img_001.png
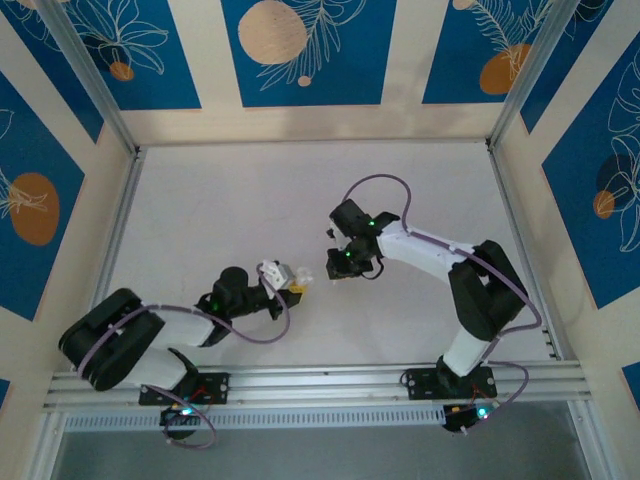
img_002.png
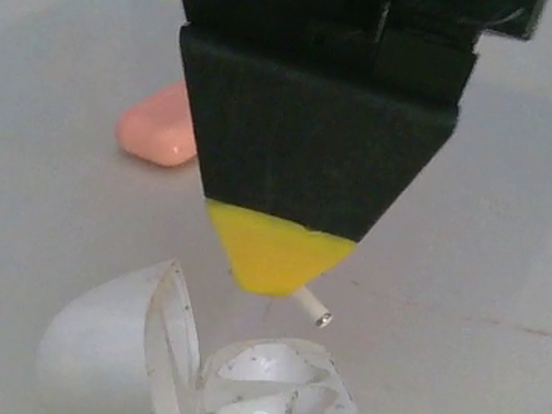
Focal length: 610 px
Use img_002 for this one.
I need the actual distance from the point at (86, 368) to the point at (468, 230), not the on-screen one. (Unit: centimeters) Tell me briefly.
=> ~25.1 centimeters
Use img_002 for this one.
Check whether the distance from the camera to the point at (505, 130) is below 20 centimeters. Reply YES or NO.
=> NO.
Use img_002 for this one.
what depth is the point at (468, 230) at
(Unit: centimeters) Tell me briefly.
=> Around 28.6 centimeters.
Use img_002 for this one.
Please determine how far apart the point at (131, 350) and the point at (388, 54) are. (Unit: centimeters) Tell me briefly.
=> About 8.4 centimeters, straight-line.
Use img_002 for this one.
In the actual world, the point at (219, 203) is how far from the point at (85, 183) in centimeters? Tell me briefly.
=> approx 18.0 centimeters
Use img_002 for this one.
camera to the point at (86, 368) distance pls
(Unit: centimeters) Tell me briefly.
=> The point at (86, 368) sits about 6.1 centimeters away.
